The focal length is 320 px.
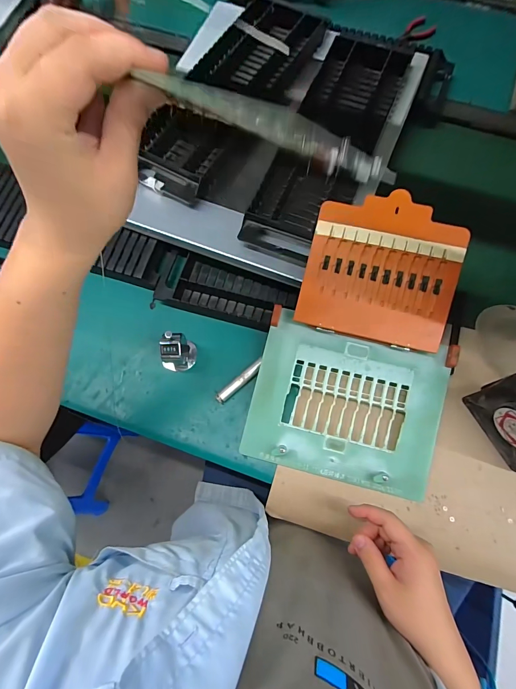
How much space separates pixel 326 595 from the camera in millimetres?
283

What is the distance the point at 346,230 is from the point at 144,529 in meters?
1.163

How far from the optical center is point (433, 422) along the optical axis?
42.2 cm

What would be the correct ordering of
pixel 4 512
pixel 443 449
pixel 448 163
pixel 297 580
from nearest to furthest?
pixel 4 512
pixel 297 580
pixel 443 449
pixel 448 163

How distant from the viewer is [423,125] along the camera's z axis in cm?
69.5

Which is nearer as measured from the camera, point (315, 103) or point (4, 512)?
point (4, 512)

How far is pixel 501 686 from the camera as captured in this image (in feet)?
2.697

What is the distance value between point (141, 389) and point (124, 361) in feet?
0.179

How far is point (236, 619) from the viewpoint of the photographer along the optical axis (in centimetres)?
20.3

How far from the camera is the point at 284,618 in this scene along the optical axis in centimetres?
23.5

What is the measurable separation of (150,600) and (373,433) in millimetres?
329

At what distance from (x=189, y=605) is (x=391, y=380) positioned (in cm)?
35.9

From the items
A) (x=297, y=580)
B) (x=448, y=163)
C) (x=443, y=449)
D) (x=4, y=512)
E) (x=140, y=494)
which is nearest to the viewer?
(x=4, y=512)

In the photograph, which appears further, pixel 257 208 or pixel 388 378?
pixel 257 208

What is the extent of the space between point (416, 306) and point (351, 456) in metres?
0.222

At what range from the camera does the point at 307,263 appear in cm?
45.5

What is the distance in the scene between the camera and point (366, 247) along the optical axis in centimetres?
44.7

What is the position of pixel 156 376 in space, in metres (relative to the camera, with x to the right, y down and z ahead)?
(-0.154, 0.054, 0.495)

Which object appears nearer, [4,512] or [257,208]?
[4,512]

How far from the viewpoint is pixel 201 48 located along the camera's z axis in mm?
621

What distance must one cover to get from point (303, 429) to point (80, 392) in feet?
1.107

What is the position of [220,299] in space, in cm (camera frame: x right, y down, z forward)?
(-5.9, -6.6, 53.4)

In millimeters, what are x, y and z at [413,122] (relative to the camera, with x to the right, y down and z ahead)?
(321, -445, 708)
